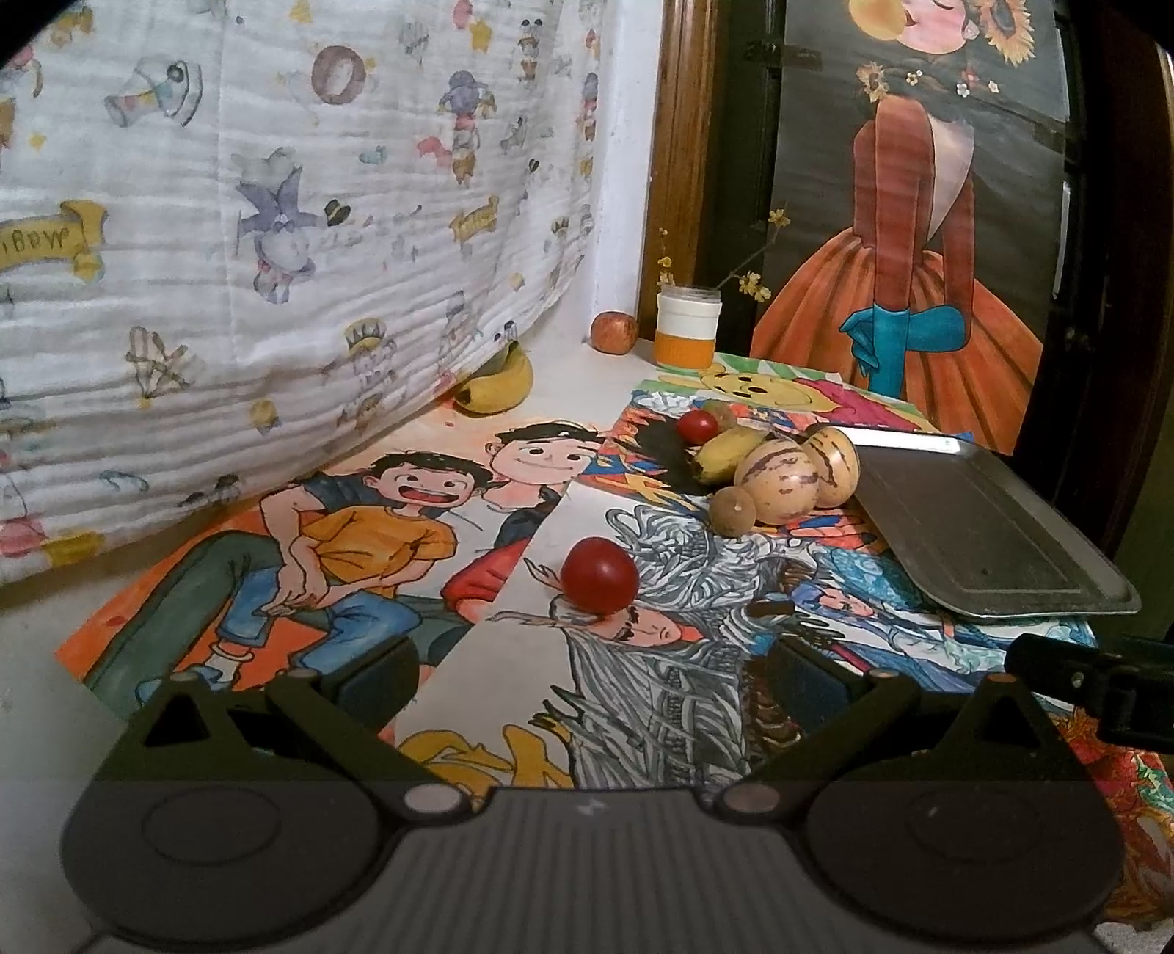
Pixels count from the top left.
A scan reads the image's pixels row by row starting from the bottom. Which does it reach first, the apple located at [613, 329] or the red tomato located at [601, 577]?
the red tomato
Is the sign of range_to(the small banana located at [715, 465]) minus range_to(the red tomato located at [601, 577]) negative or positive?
positive
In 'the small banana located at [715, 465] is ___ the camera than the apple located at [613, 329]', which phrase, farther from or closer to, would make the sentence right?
closer to
